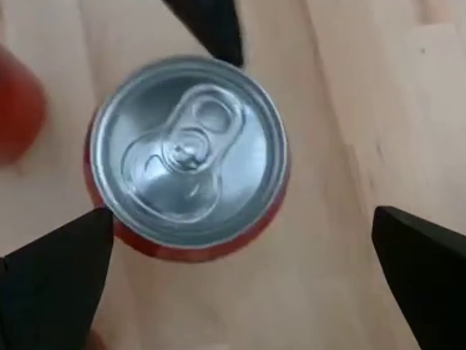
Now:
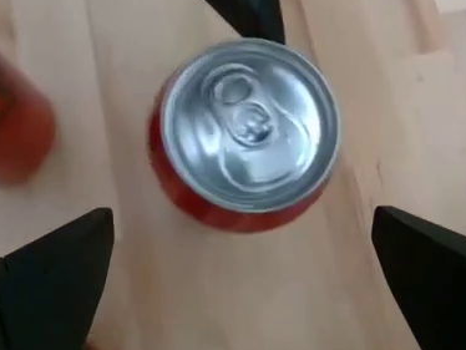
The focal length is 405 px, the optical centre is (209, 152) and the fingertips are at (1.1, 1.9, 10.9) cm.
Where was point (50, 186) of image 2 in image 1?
[43, 168]
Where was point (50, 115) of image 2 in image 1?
[39, 94]
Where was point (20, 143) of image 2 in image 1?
[7, 122]
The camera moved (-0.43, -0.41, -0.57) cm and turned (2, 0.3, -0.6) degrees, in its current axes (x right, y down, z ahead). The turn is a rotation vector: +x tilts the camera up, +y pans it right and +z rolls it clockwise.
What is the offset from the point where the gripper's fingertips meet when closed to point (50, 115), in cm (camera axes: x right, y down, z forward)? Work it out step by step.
Match in image 1: (39, 94)
Lens distortion: small
Without the rotation = (39, 94) rotated by (-2, -0.3, 0.6) degrees = (38, 106)
Parallax in x = 38 - 50 = -12 px
Pixels from centre = 38 - 209 = -171 px
Depth = (focal length * move right - pixels from centre * move ahead) / parallax = (405 * (-0.43) - (-171) * (-0.57)) / (-12) = (-174.15 - 97.47) / (-12) = -271.62 / (-12) = 22.6 cm
Right of the camera = (x - centre x) * depth / focal length = (50 - 209) * 22.6 / 405 = -8.9 cm
Down from the camera = (y - centre y) * depth / focal length = (115 - 152) * 22.6 / 405 = -2.1 cm
Offset = (right, down, depth) - fingertips = (-8.9, -2.1, 22.6) - (1.1, 1.9, 10.9) = (-10.0, -4.0, 11.7) cm
Between the fingers? no
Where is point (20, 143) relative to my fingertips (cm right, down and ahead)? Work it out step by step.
Match in image 1: (7, 122)
Lens distortion: small
Without the rotation = (7, 122) rotated by (-2, -0.3, 0.6) degrees = (5, 134)
Parallax in x = 5 - 20 = -15 px
Pixels from centre = 5 - 209 = -204 px
Depth = (focal length * move right - pixels from centre * move ahead) / parallax = (405 * (-0.43) - (-204) * (-0.57)) / (-15) = (-174.15 - 116.28) / (-15) = -290.43 / (-15) = 19.4 cm
Right of the camera = (x - centre x) * depth / focal length = (20 - 209) * 19.4 / 405 = -9.1 cm
Down from the camera = (y - centre y) * depth / focal length = (143 - 152) * 19.4 / 405 = -0.4 cm
Offset = (right, down, depth) - fingertips = (-9.1, -0.4, 19.4) - (1.1, 1.9, 10.9) = (-10.2, -2.3, 8.5) cm
Between the fingers? no
